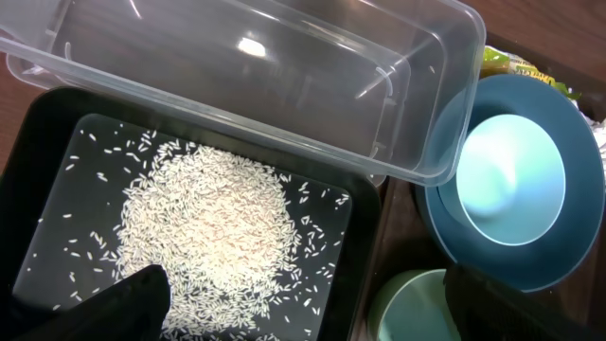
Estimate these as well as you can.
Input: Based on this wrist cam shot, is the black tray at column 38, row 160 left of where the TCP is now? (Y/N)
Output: Y.
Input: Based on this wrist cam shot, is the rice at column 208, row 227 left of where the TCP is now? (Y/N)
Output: Y.
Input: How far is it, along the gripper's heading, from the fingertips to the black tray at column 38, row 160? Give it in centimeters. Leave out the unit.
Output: 14
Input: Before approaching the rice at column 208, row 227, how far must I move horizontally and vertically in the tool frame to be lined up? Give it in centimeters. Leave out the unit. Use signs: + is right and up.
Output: -8, -9
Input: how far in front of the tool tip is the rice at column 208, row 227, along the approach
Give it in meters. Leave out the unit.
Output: 0.14
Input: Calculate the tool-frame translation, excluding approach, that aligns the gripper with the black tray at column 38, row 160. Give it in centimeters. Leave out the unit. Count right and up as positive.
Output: -20, -2
